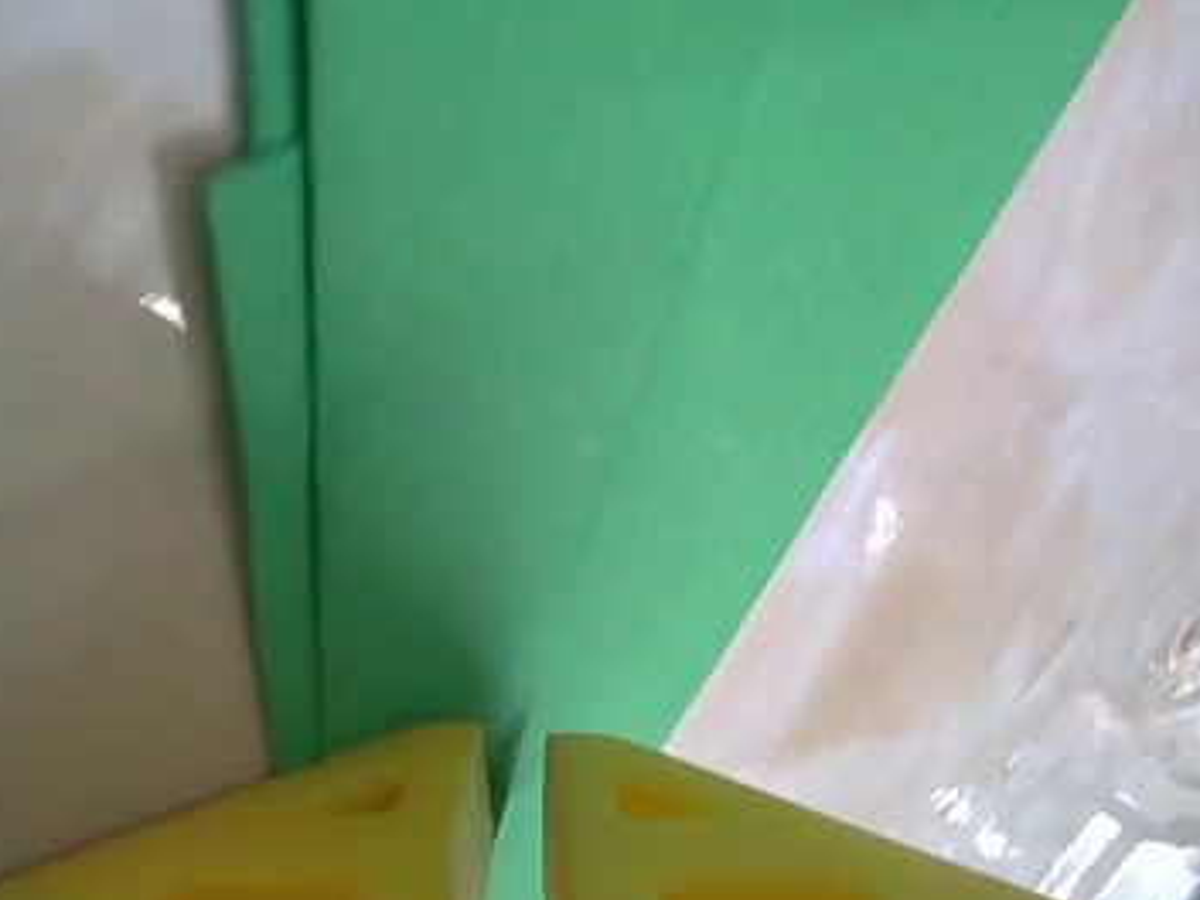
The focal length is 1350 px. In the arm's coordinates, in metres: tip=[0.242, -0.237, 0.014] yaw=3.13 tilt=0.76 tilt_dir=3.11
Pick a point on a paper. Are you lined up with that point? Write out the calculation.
Paper: at (693, 90)
Spot straight below the gripper: (491, 778)
Error right in the picture ≈ 0.017 m
Error up in the picture ≈ 0.047 m
Picture right, in the arm's axes = (cos(yaw), sin(yaw)) = (cos(3.13), sin(3.13)) = (-1.000, 0.012)
Picture up, in the arm's axes = (-sin(yaw), cos(yaw)) = (-0.012, -1.000)
Move = error right × picture right + error up × picture up = 0.017 × (-1.000, 0.012) + 0.047 × (-0.012, -1.000) = (-0.018, -0.047) m
Target = tip + move = (0.242, -0.237) + (-0.018, -0.047) = (0.224, -0.284) m
Distance to move = √((-0.018)² + (-0.047)²) = 0.050 m
Lined up (within 0.02 m)? 0.050 ≥ 0.02, so no
